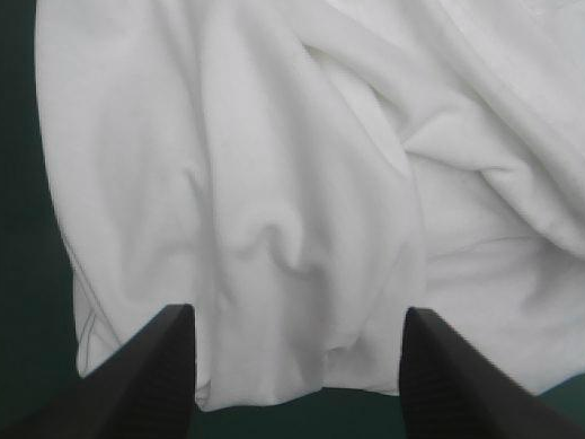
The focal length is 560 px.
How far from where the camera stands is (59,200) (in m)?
0.25

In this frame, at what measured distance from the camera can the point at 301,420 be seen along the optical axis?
0.823ft

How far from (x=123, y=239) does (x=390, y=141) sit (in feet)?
0.41

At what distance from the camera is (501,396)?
0.09m

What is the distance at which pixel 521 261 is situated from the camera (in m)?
0.22

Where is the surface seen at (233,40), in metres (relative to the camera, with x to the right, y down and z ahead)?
(-0.025, -0.077, 0.236)

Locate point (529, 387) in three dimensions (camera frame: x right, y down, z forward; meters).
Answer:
(0.095, 0.067, 0.227)

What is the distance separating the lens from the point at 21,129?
0.26 m

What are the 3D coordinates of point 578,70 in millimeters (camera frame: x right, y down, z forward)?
(102, -53, 199)

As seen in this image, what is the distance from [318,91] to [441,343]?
145 millimetres

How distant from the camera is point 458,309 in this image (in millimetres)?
222

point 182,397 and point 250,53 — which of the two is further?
point 250,53

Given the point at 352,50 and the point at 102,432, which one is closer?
the point at 102,432

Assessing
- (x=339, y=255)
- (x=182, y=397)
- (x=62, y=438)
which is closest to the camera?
(x=62, y=438)

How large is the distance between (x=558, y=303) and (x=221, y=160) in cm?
14.8

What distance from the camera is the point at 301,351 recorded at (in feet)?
0.78

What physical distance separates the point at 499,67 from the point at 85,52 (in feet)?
0.58

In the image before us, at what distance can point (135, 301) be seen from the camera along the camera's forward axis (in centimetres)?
25.4

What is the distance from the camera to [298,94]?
230mm

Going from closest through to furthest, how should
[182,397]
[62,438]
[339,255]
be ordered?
[62,438]
[182,397]
[339,255]

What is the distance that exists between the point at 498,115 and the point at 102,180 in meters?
0.17

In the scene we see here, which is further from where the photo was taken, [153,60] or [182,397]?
[153,60]

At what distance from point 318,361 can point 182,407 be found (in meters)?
0.13
